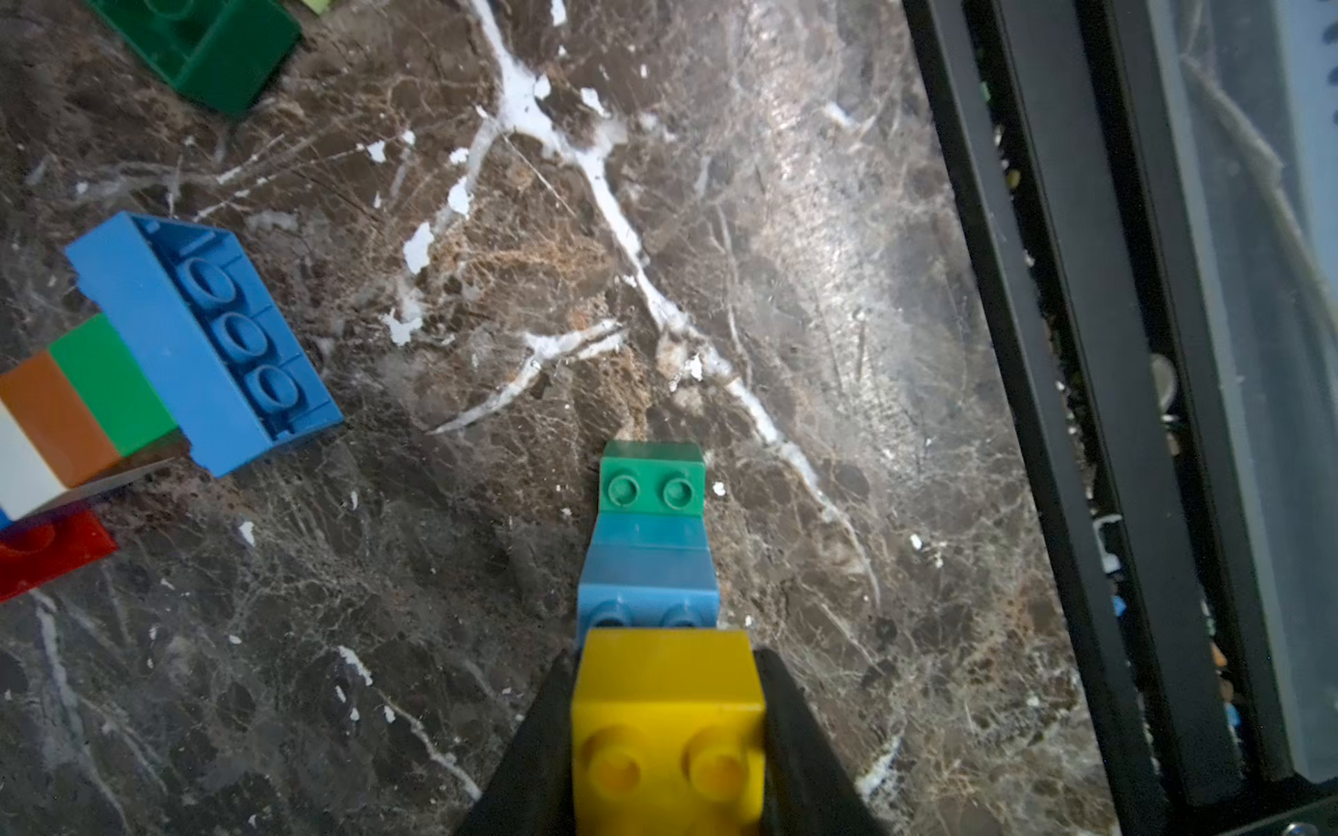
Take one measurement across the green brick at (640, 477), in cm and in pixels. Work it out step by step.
True span ≈ 3.1 cm
Edge pixels: (600, 476), (705, 480)
Apparent span = √((705 − 600)² + (480 − 476)²) = 105 px
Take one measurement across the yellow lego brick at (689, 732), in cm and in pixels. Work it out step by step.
True span ≈ 3.0 cm
Edge pixels: (573, 732), (763, 732)
Apparent span = 763 − 573 = 190 px
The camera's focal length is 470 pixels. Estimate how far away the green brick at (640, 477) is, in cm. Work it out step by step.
Depth = focal length × true span / apparent span = 470 × 3.1 / 105 = 13.9 cm
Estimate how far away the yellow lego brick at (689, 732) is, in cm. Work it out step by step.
Depth = focal length × true span / apparent span = 470 × 3.0 / 190 = 7.4 cm
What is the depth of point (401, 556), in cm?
16.5
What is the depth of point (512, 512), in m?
0.163
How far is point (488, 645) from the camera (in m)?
0.172
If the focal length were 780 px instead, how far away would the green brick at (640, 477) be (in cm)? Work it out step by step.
Depth = focal length × true span / apparent span = 780 × 3.1 / 105 = 23.0 cm
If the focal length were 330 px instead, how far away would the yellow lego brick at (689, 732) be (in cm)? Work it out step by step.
Depth = focal length × true span / apparent span = 330 × 3.0 / 190 = 5.2 cm
